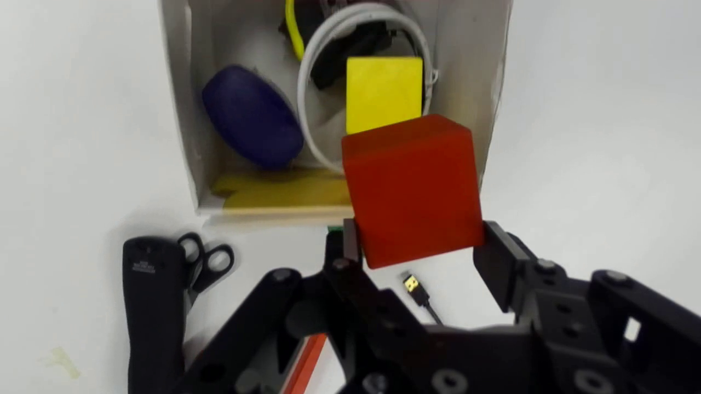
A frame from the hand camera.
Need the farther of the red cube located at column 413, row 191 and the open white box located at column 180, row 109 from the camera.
Farther: the open white box

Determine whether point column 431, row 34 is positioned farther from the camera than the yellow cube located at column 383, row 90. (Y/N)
Y

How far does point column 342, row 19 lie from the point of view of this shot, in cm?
It's about 24.4 cm away.

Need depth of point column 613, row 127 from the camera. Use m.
Depth: 0.344 m.

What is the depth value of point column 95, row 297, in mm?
Depth: 333 mm.

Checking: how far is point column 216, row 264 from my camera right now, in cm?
Roughly 33.6 cm.

